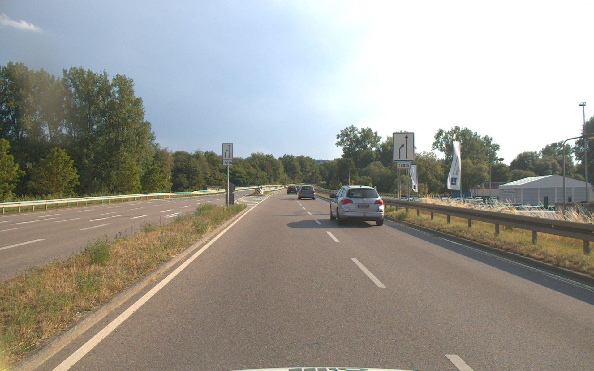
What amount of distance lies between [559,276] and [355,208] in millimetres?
9713

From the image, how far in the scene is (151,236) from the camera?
1238 cm

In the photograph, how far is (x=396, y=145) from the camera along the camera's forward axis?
28829 millimetres

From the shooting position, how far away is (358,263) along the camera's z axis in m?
9.80

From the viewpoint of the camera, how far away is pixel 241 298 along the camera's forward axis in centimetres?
676

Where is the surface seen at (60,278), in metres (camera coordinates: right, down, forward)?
(-3.57, 1.34, 7.37)

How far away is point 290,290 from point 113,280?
8.25ft

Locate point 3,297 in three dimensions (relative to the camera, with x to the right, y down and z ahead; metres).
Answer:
(-3.58, 1.32, 6.00)

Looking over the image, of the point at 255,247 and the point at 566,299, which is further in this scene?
the point at 255,247

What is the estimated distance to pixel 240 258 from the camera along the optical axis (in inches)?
403

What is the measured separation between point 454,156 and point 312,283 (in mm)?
37124

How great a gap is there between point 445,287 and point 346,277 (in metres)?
1.66

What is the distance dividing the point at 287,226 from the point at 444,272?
33.1 feet

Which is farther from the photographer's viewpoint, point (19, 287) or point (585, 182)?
point (585, 182)

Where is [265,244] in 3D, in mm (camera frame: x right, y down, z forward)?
(-930, 1504, 12815)

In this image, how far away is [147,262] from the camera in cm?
886

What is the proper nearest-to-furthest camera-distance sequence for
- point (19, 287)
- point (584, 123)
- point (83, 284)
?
1. point (83, 284)
2. point (19, 287)
3. point (584, 123)

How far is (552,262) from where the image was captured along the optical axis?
9.52m

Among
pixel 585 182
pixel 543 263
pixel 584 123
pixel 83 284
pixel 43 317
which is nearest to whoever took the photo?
pixel 43 317

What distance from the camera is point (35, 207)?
41336 mm

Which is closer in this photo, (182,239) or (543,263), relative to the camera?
(543,263)

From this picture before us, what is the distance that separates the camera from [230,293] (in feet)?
23.1

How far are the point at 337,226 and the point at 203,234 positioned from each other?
6.51 m
